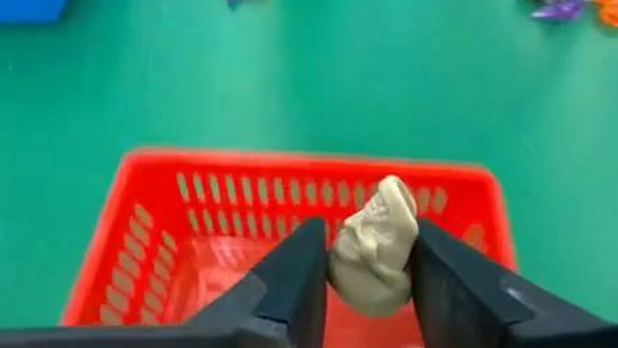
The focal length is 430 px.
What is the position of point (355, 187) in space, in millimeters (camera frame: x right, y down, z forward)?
(21, 6, 195)

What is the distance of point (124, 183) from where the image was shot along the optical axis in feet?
0.552

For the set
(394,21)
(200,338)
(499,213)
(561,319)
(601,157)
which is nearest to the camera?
(200,338)

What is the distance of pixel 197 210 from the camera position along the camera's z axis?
0.648 feet

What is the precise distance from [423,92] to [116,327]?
26.7 cm

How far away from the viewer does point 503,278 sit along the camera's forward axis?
0.234ft

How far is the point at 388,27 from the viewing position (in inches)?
12.48

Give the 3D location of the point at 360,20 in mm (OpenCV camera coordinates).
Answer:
(39, -116, 320)

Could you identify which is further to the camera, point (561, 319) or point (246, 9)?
point (246, 9)

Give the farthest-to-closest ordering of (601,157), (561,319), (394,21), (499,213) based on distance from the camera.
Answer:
1. (394,21)
2. (601,157)
3. (499,213)
4. (561,319)

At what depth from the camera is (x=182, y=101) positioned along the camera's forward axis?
0.270m

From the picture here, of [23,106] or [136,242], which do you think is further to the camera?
[23,106]

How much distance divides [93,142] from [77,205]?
0.138ft

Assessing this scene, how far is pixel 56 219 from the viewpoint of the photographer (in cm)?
22.2

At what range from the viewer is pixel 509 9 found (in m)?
0.334

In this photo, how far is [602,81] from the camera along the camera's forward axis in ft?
0.950

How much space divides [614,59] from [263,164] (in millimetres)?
286

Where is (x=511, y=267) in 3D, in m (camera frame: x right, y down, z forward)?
(0.077, 0.036, 0.160)

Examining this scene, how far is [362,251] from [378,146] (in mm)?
163

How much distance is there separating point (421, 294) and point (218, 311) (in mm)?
47

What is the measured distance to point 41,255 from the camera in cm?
21.1

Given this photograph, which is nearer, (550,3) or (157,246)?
(157,246)

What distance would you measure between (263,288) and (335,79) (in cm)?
23.1
